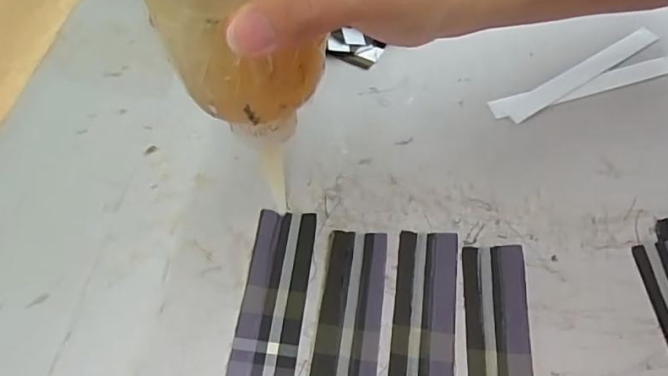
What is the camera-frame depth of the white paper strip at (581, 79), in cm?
34.1
